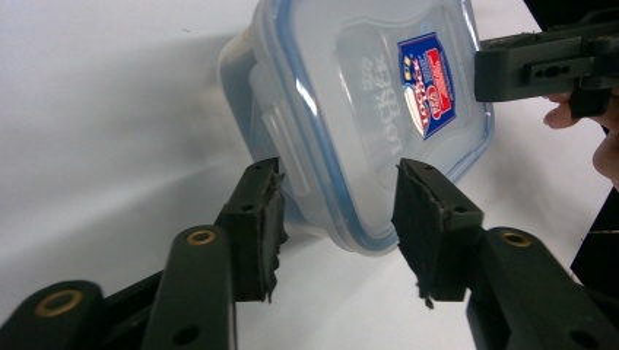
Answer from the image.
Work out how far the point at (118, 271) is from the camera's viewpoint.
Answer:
about 4.1 in
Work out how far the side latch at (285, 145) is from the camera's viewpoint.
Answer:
about 3.4 in
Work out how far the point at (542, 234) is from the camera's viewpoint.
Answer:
about 9.5 in
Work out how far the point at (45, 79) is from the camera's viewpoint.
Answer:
about 4.4 in
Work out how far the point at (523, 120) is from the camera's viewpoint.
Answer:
about 11.5 in
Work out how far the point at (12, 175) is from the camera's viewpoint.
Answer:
about 3.9 in
